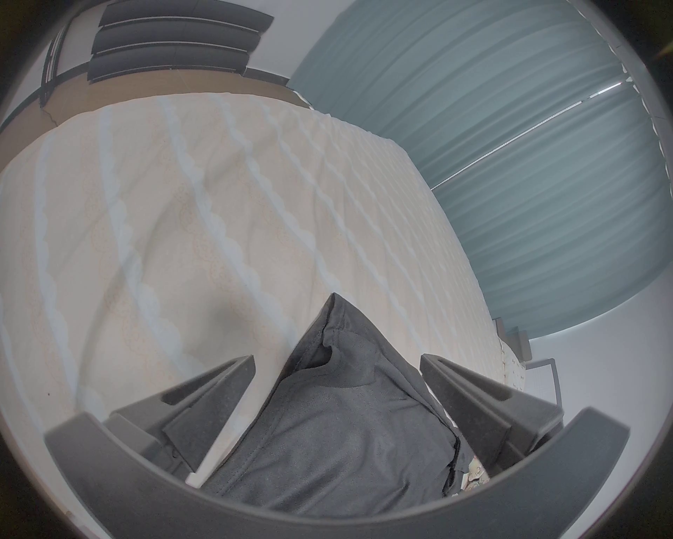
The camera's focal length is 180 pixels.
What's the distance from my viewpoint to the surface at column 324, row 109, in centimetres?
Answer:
about 128.4 centimetres
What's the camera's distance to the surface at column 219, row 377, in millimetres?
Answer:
about 64 millimetres
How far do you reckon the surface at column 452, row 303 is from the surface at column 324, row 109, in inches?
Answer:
about 69.8 inches
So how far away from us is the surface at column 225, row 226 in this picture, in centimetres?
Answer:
about 14.5 centimetres
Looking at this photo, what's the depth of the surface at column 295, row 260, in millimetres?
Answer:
about 181 millimetres
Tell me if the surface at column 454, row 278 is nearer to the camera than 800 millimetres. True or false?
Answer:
true
